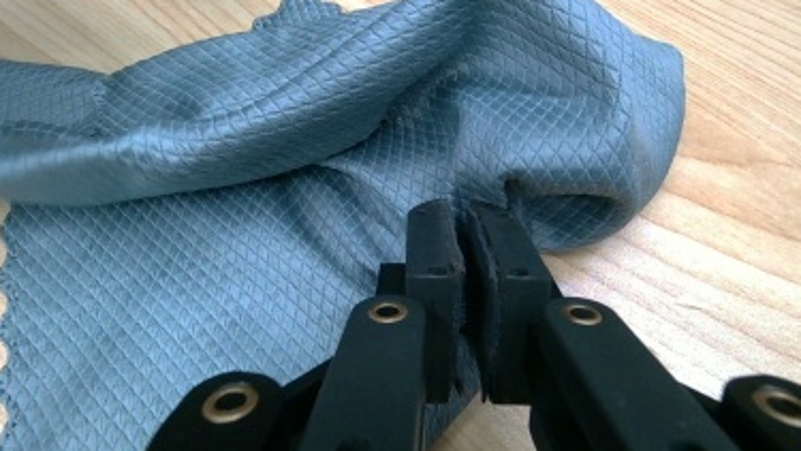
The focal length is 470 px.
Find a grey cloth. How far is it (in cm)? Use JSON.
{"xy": [291, 184], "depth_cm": 10.5}
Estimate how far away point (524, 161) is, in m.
0.084
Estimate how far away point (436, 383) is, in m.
0.074
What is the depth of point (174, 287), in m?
0.094
